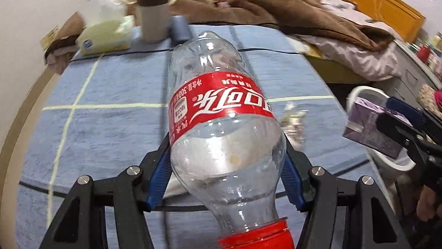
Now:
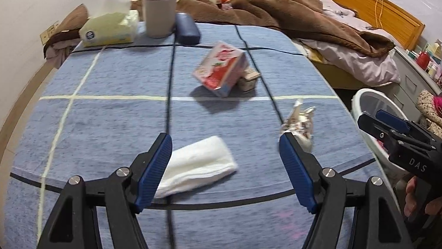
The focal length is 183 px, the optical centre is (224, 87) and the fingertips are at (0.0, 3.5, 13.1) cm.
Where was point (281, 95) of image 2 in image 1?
[276, 97]
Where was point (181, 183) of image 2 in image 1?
[175, 187]
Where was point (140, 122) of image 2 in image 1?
[138, 129]
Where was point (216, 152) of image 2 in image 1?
[210, 156]
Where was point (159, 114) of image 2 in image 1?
[156, 120]
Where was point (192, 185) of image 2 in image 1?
[184, 189]
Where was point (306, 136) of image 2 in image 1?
[297, 140]
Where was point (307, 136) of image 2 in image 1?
[298, 140]
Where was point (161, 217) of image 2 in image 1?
[157, 218]
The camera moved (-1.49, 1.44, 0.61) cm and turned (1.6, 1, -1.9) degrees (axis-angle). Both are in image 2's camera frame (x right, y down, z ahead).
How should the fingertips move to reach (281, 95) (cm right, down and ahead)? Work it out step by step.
Same point in image 1: (276, 97)
Lens distortion: small
Without the rotation = (276, 97) rotated by (-1.6, -1, 1.9) degrees = (272, 104)
Parallax in x = 272 - 281 = -9 px, too small to triangulate
Depth ≈ 29.7 cm
Right of the camera ≈ 9.6 cm
Down from the camera ≈ 1.4 cm
From the fingertips = (right, down, depth) - fingertips = (9.6, 1.4, 29.7) - (0.0, 3.5, 13.1) = (9.6, -2.1, 16.6) cm
Between the fingers? no
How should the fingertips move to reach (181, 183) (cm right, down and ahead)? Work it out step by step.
Same point in image 1: (175, 187)
Lens distortion: too large to triangulate
Depth ≈ 15.5 cm
Right of the camera ≈ -4.2 cm
Down from the camera ≈ 9.2 cm
From the fingertips = (right, down, depth) - fingertips = (-4.2, 9.2, 15.5) - (0.0, 3.5, 13.1) = (-4.2, 5.7, 2.4) cm
Between the fingers? no
